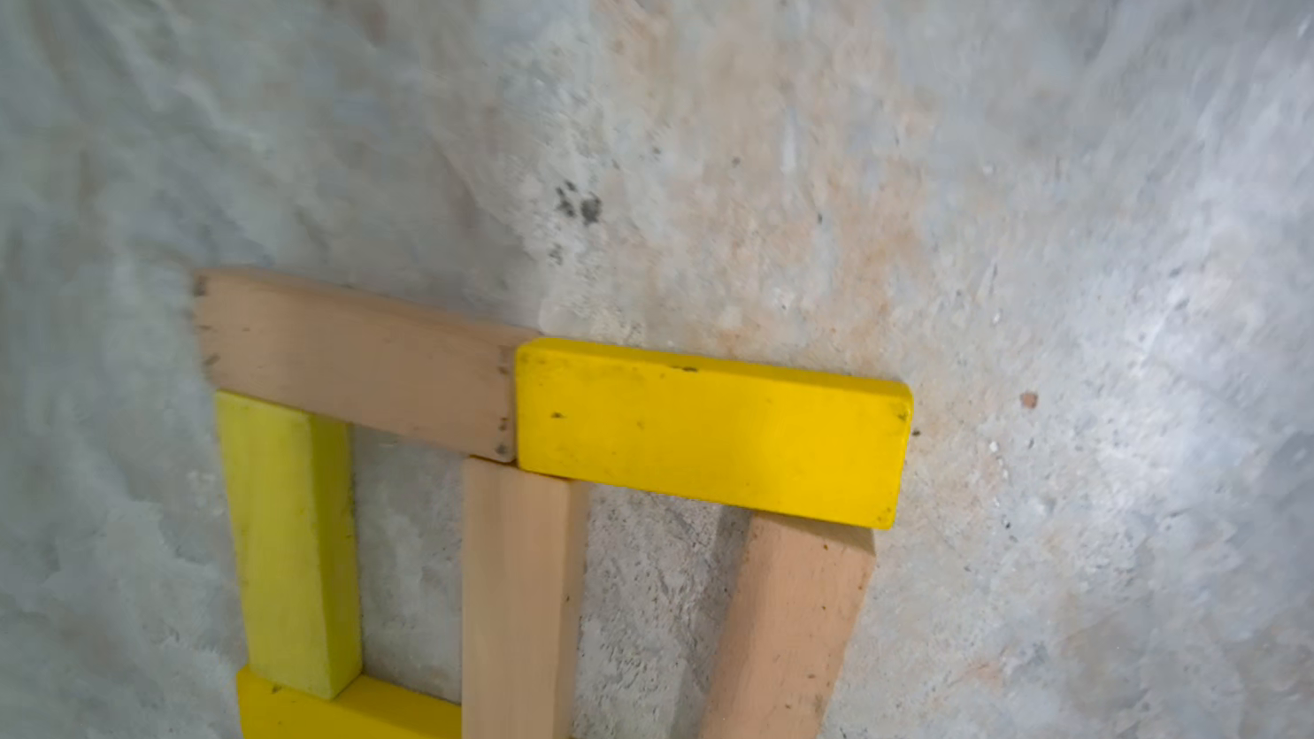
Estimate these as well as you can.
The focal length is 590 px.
[INFO] the yellow block @ <779, 440> real width: 3.0 centimetres
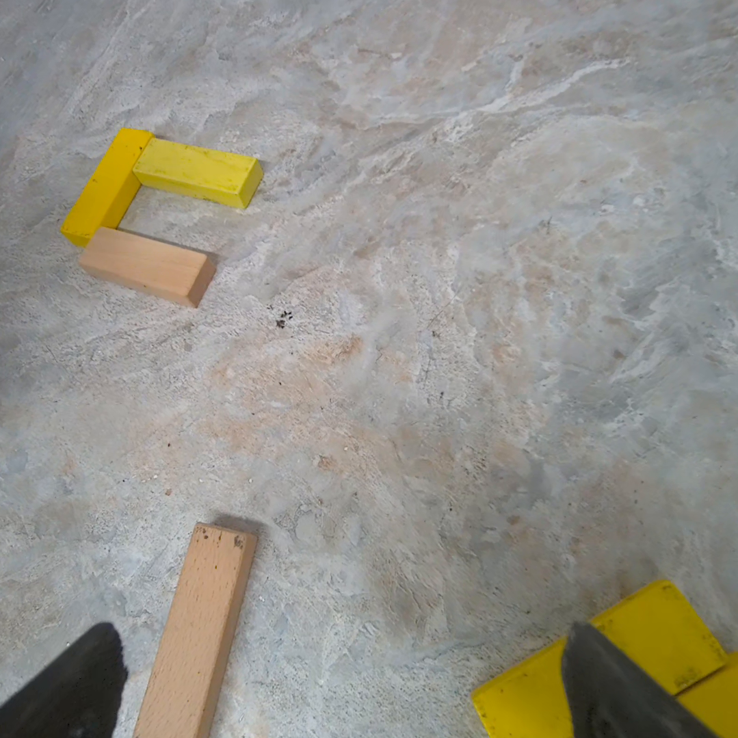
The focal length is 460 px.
[INFO] the yellow bar @ <220, 177> real width: 3.3 centimetres
